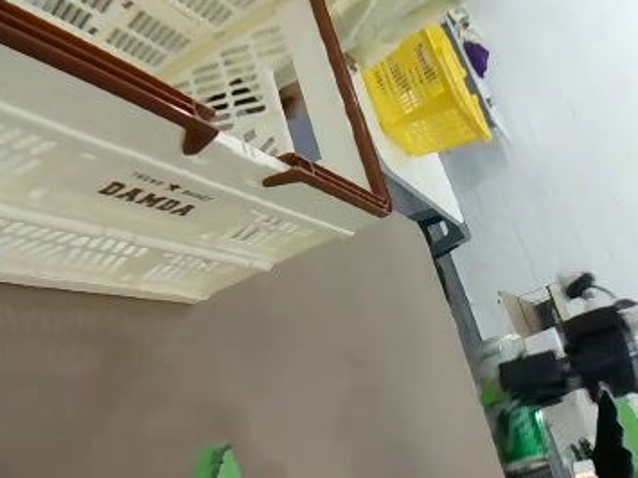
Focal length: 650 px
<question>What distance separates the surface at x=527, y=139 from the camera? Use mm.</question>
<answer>4516mm</answer>
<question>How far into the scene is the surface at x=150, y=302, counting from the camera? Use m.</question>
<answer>0.537m</answer>
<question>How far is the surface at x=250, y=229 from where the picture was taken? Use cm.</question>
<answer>45.5cm</answer>
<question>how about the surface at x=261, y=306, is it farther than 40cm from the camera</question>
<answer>Yes</answer>
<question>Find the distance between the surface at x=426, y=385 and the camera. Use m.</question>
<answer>1.016m</answer>
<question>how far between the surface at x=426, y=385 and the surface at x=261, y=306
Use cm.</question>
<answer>43.5cm</answer>
